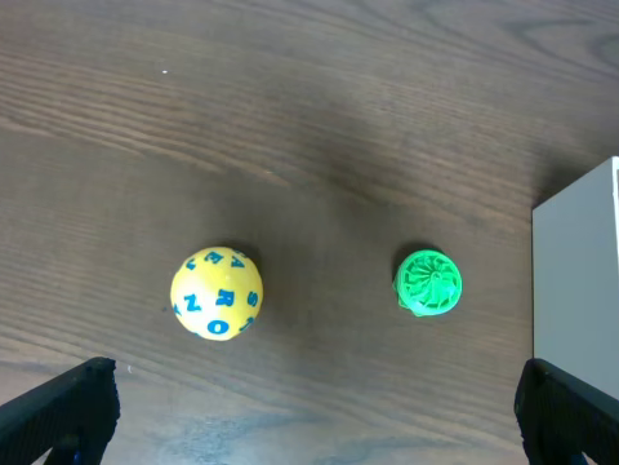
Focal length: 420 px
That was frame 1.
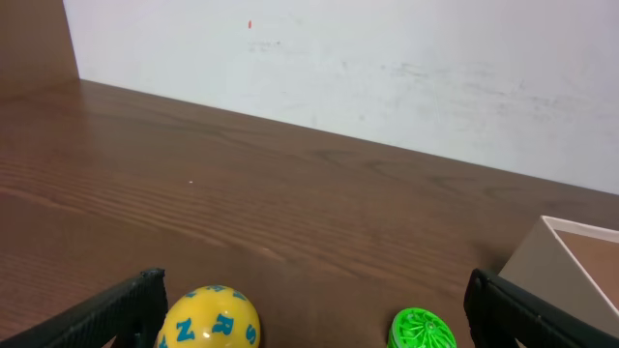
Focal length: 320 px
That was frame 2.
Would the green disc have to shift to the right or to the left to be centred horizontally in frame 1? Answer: left
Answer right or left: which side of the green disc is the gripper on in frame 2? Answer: left
